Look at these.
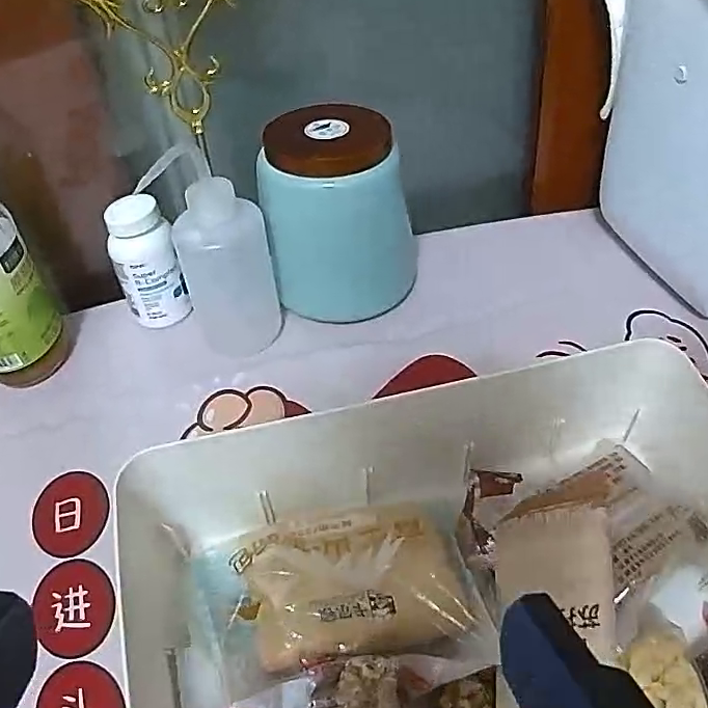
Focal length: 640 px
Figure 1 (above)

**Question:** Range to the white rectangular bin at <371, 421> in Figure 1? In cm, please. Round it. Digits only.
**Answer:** 31

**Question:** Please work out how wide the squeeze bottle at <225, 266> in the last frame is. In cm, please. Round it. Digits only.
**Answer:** 6

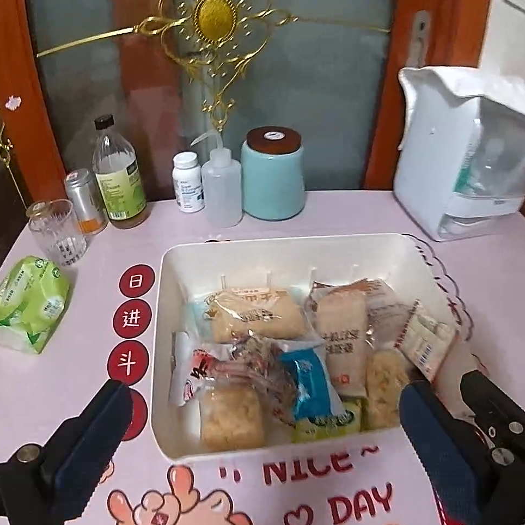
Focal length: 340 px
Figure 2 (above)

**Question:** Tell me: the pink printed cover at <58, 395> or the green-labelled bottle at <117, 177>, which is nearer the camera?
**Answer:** pink printed cover

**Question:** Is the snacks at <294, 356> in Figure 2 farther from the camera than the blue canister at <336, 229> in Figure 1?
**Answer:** No

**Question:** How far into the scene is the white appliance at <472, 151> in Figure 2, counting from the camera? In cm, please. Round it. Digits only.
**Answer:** 41

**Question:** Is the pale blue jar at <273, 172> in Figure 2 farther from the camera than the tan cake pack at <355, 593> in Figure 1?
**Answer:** Yes

